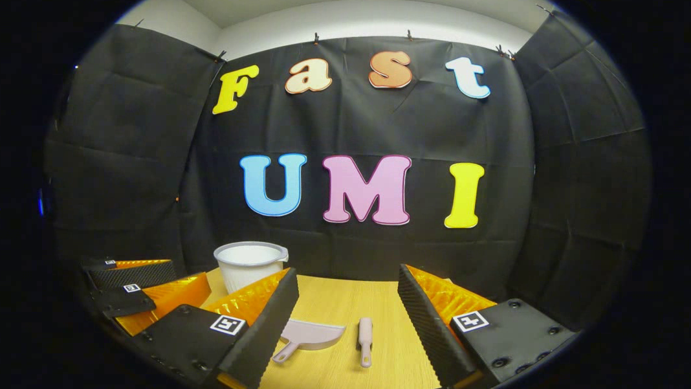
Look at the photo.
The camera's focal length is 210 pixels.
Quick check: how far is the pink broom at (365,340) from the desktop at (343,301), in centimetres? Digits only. 25.2
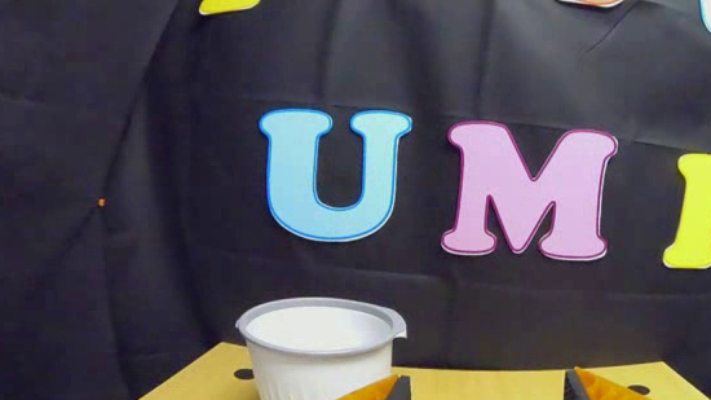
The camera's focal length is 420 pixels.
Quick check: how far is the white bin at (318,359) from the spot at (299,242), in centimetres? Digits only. 38.1
